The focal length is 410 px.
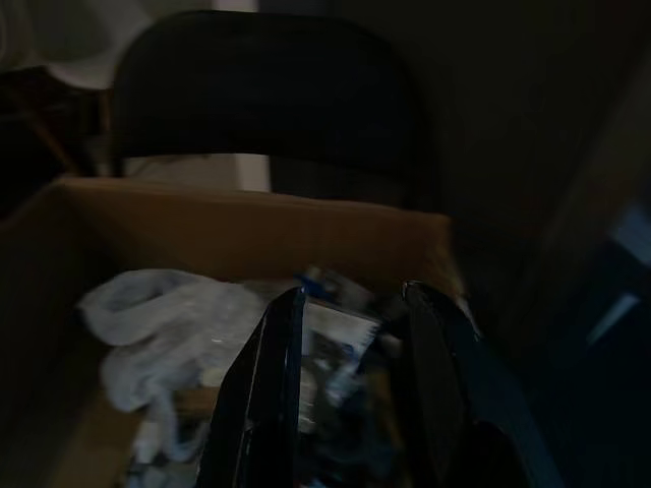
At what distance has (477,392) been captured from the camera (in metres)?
0.070

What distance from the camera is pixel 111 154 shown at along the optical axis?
1.585 feet

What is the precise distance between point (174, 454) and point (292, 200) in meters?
0.258

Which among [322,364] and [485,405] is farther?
[322,364]

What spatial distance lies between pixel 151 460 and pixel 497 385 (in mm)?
359

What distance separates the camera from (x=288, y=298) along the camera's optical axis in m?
0.100

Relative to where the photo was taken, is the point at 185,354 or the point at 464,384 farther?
the point at 185,354

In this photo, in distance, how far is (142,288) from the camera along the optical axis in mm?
435

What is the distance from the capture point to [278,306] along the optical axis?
9.6 cm

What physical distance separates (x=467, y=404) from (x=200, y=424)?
0.341 meters

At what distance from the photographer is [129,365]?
1.232ft

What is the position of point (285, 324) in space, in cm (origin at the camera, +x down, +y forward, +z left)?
(1.8, 8.8, 0.9)

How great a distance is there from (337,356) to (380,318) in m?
0.074

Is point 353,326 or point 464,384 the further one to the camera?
point 353,326

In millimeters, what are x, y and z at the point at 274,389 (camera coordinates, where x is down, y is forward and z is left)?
(26, 72, 9)

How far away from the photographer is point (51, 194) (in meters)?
0.445

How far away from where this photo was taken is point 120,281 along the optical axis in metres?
0.434

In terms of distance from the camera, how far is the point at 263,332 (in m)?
0.086

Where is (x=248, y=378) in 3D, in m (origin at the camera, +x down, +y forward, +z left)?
(0.026, 0.075, 0.014)

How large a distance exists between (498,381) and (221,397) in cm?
4.9

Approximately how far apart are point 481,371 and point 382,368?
340mm
